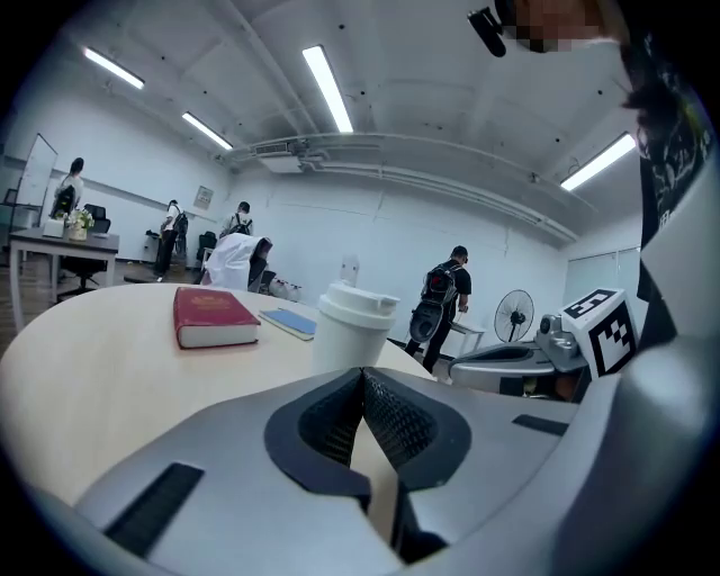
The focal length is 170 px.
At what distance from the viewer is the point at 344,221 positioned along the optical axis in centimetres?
317.8

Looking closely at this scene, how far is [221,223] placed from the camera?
3.847 m

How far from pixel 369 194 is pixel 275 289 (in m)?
2.608

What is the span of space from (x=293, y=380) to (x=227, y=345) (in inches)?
6.56

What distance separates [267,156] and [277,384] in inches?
172.52

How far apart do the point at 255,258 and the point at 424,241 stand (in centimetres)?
272.2

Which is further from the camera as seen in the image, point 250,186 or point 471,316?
point 250,186

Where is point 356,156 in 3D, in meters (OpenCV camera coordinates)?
(-0.084, -2.625, 2.949)

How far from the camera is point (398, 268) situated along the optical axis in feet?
9.662

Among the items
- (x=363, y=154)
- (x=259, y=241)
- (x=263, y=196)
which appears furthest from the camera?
(x=263, y=196)

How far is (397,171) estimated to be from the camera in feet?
8.015

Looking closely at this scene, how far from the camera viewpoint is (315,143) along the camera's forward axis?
108.74 inches

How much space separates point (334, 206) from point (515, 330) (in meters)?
3.885

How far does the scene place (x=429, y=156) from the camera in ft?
8.735

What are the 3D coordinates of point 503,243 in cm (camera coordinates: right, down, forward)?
(269.6, -81.6, 260.4)

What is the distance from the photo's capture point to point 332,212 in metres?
3.237

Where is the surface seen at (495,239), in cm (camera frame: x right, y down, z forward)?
(253.4, -89.6, 263.9)

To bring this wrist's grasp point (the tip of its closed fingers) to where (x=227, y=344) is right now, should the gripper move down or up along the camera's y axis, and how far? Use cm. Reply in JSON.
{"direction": "down", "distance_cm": 7.0}

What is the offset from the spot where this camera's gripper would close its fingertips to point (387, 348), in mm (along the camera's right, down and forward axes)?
(89, 164, 468)

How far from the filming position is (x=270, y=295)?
9.932ft

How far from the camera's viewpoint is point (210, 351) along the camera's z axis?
25.7cm

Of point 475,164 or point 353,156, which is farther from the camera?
point 353,156

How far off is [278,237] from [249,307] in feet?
11.098

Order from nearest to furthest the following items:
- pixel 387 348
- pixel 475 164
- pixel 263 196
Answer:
pixel 387 348
pixel 475 164
pixel 263 196

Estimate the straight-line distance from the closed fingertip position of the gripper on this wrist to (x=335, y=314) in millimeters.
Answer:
62

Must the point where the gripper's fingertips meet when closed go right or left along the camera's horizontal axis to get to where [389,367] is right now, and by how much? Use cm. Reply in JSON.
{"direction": "right", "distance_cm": 7.2}
